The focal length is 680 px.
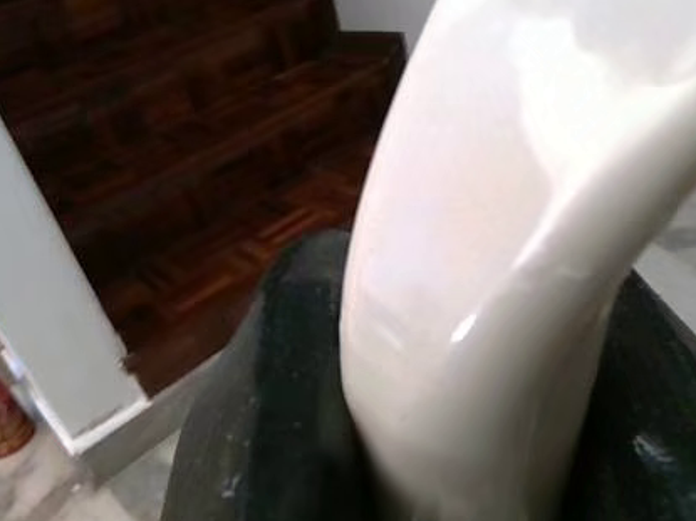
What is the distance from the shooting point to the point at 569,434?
0.062 metres

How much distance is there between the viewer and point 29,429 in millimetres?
1309

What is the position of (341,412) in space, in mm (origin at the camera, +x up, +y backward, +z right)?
(-14, -62, -1)

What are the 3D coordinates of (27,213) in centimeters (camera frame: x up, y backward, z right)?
(6.6, -96.1, -45.1)

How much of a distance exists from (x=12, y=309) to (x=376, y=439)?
104.7 cm

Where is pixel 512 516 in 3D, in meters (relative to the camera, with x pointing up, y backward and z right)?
(-0.024, -0.063, 0.015)

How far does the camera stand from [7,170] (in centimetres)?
93.3

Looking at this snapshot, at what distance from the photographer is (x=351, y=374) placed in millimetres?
61

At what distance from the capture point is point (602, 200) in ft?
0.229

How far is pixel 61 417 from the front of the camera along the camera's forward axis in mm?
1093

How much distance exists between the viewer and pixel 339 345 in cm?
6.4

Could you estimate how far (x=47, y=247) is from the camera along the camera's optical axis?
991 mm

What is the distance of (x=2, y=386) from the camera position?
1258 millimetres
